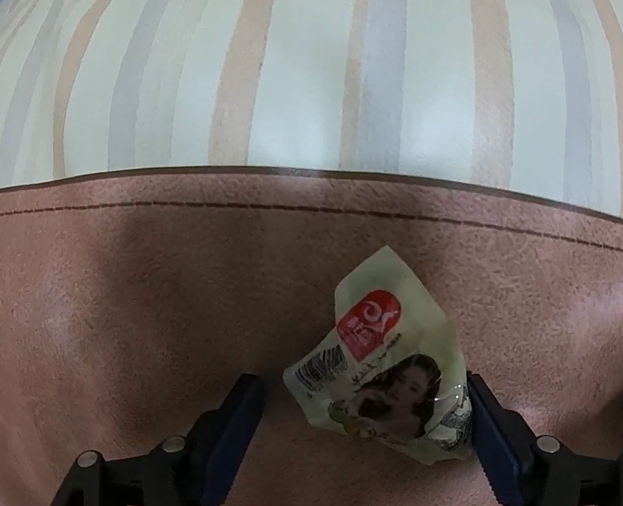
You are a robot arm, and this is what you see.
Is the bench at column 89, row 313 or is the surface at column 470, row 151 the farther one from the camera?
bench at column 89, row 313
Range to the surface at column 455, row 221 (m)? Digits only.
0.097
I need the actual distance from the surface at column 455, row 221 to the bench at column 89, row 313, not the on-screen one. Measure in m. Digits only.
0.151
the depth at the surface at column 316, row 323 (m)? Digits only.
0.105
